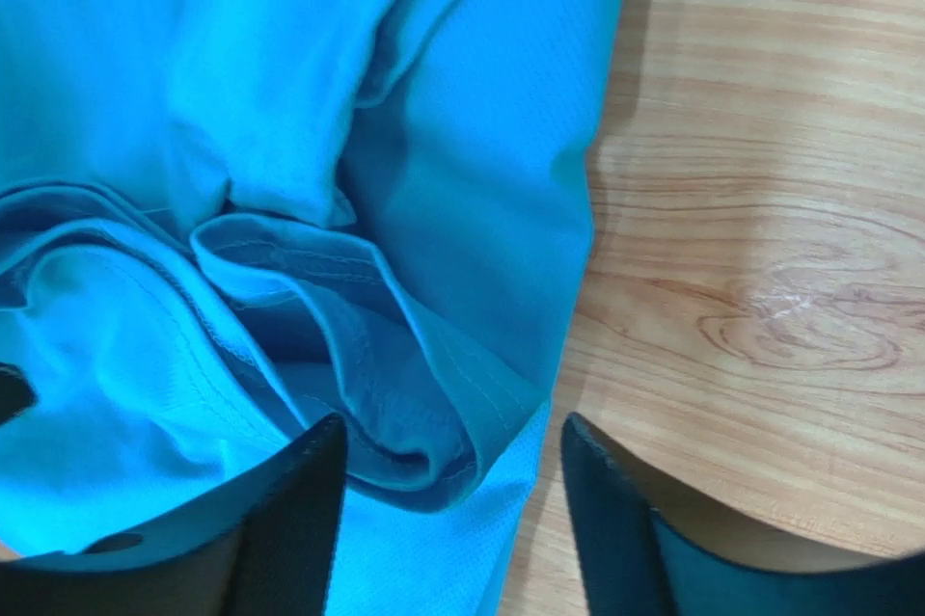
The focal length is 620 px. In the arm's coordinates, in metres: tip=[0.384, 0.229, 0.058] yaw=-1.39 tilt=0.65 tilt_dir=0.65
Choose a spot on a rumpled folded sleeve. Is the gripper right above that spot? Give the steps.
Rumpled folded sleeve: pixel (417, 420)
Spot straight below the gripper: (458, 415)
Error right in the image ~ -0.010 m
Error up in the image ~ -0.002 m
Image right, in the arm's axes = (cos(yaw), sin(yaw)) = (cos(-1.39), sin(-1.39)) = (0.180, -0.984)
Image up, in the arm's axes = (-sin(yaw), cos(yaw)) = (0.984, 0.180)
Move = error right * image right + error up * image up = -0.010 * (0.180, -0.984) + (-0.002) * (0.984, 0.180) = (-0.004, 0.009) m
Goal = tip + move = (0.384, 0.229) + (-0.004, 0.009) = (0.380, 0.238) m
Length of the move = sqrt((-0.004)**2 + 0.009**2) = 0.010 m
Lined up (within 0.02 m)? 0.010 < 0.02, so yes
